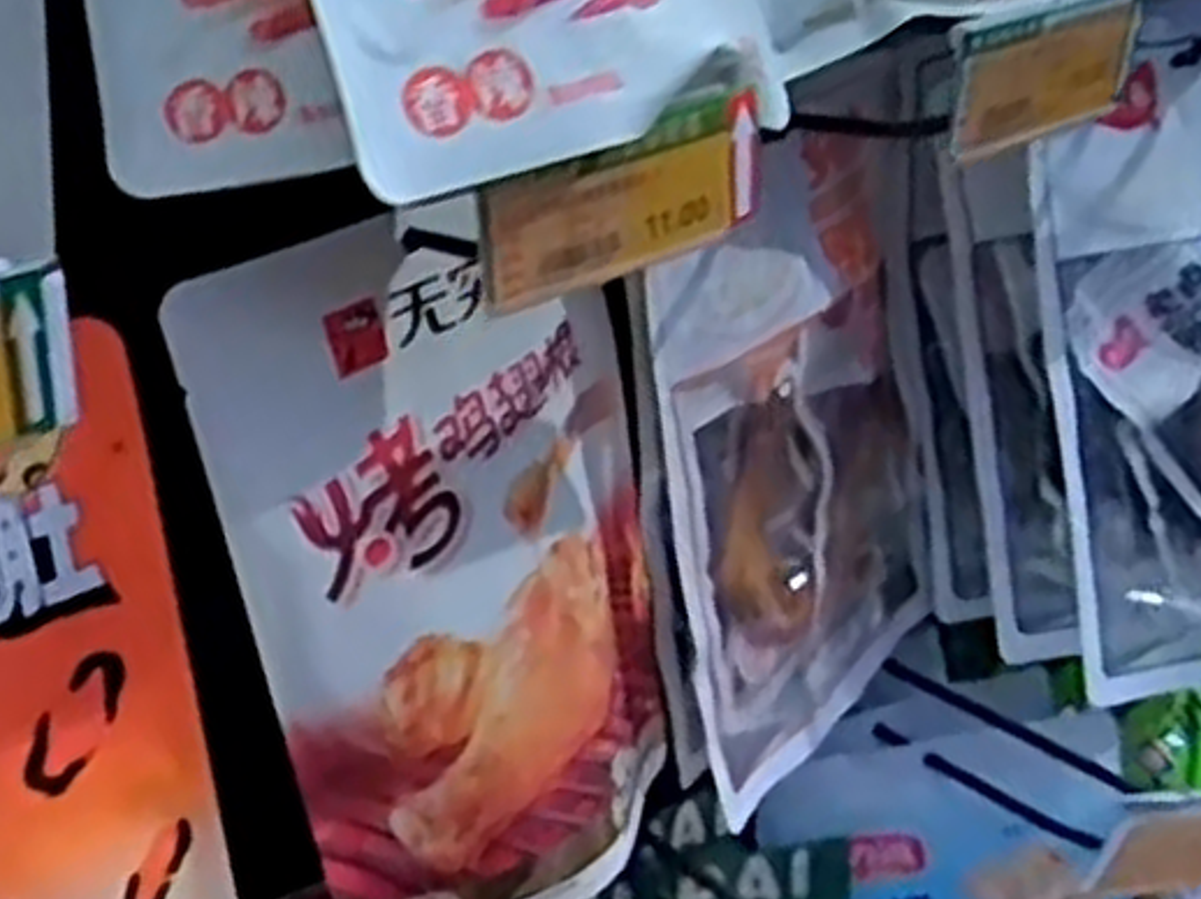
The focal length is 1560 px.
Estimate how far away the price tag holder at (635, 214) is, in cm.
39.3
